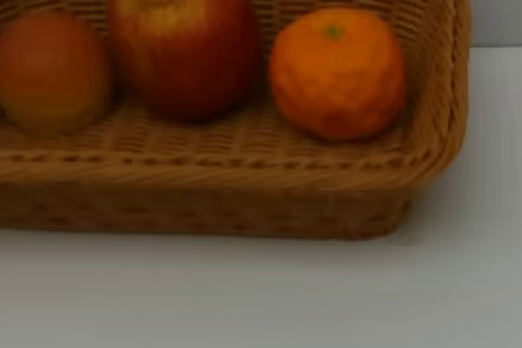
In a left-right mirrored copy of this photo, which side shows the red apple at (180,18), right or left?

Right

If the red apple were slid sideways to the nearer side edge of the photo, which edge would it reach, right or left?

Left

